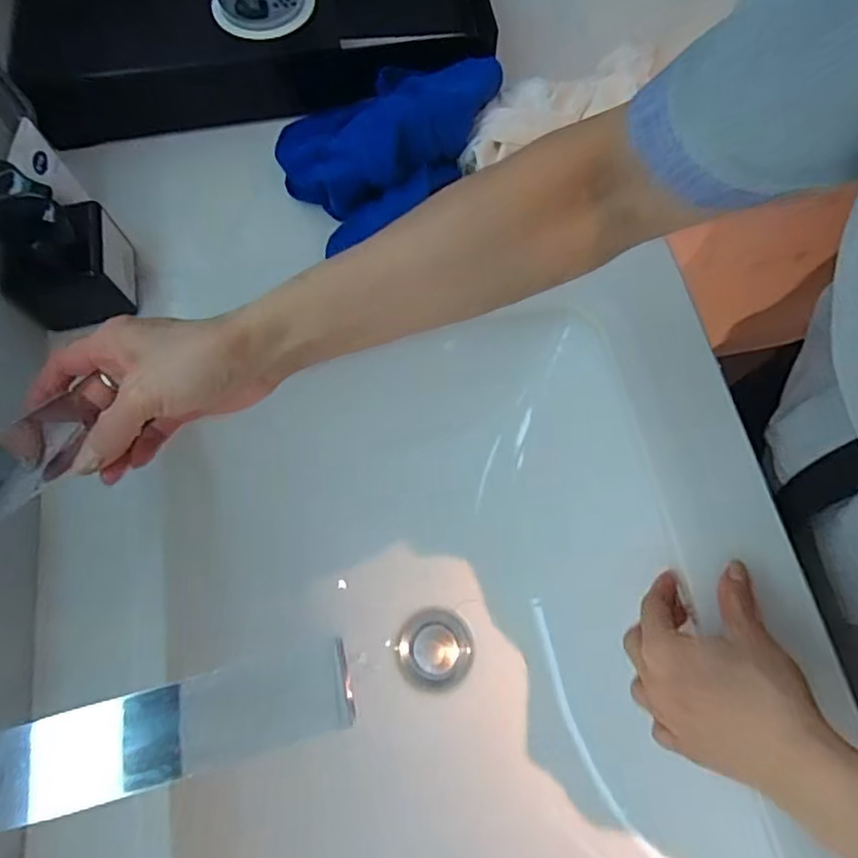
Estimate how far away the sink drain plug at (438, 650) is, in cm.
53.7
